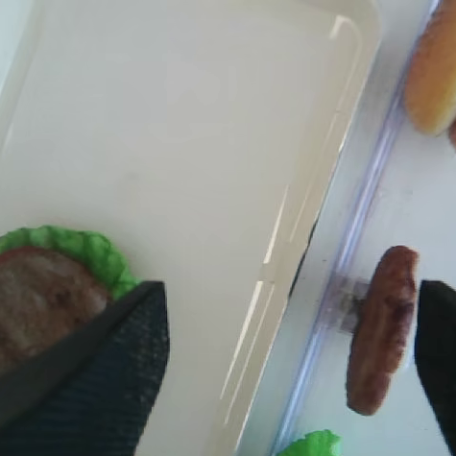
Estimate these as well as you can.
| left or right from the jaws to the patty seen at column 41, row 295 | left |
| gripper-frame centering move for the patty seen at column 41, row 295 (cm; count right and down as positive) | -15, 8 |
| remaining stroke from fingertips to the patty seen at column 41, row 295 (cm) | 14 |
